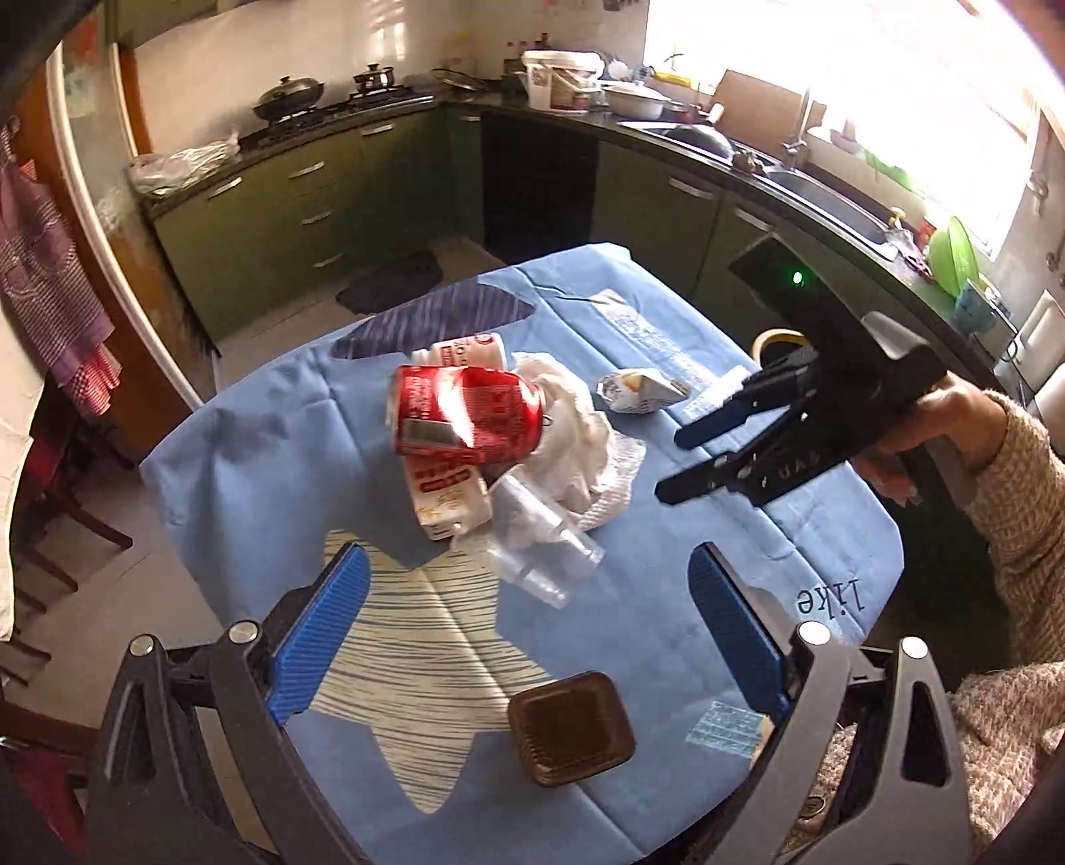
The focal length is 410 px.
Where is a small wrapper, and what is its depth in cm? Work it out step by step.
Location: (630, 392)
Edge pixels: (643, 368), (643, 412)
Span in pixels = 412 - 368 = 44 px
True span ≈ 4.1 cm
Distance = focal length · true span / span in pixels = 410 · 4.1 / 44 = 38.2 cm
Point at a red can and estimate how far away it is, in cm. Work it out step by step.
Location: (474, 416)
Edge pixels: (388, 414), (543, 416)
Span in pixels = √((543 - 388)² + (416 - 414)²) = 155 px
True span ≈ 11.1 cm
Distance = focal length · true span / span in pixels = 410 · 11.1 / 155 = 29.4 cm
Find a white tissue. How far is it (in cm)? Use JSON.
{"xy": [582, 464], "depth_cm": 32.3}
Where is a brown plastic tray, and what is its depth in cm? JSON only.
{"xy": [571, 728], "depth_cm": 22.8}
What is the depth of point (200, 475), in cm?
32.4
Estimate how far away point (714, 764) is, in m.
0.204
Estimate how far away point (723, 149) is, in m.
0.808
